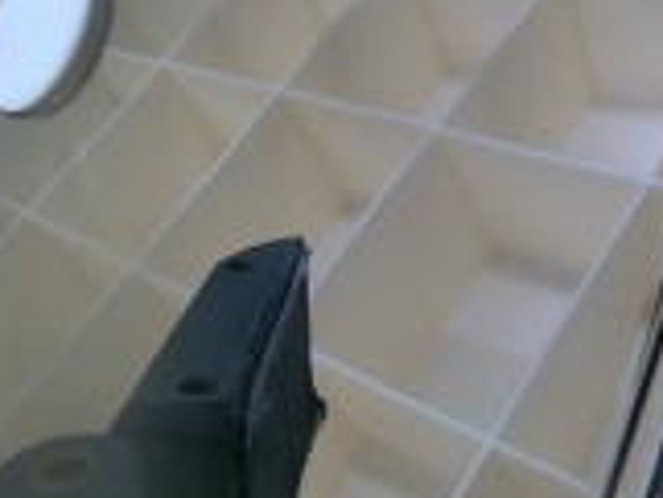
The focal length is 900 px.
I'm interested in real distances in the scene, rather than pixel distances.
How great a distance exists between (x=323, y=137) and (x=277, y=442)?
17.5 cm

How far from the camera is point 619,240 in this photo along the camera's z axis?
0.578 ft

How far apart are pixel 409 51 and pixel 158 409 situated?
219 mm

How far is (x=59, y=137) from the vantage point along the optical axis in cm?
31.1

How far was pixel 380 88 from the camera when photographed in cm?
27.2

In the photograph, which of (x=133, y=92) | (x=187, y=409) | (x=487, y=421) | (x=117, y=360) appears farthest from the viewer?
(x=133, y=92)

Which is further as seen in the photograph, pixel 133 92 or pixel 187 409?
pixel 133 92

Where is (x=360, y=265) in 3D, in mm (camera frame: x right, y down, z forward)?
(7, 4, 207)

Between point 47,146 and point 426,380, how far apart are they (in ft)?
0.522

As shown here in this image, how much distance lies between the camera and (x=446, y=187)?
22.1 centimetres

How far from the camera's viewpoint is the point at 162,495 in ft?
0.248

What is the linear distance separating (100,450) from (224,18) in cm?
24.8

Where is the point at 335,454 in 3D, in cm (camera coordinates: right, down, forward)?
(0.2, 5.1, 22.2)

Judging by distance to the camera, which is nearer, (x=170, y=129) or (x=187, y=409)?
(x=187, y=409)

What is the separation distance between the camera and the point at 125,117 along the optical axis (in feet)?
0.939

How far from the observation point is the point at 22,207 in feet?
0.904

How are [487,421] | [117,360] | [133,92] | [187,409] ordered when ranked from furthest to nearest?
[133,92], [117,360], [487,421], [187,409]

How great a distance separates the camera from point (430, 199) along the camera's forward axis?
21.7 centimetres

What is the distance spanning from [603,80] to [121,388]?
0.156 meters

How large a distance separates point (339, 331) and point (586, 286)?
0.061 meters

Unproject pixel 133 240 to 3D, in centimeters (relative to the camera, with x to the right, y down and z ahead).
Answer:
(-6.1, -0.3, 29.0)

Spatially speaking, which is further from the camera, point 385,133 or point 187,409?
point 385,133

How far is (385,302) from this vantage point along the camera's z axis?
8.49 inches
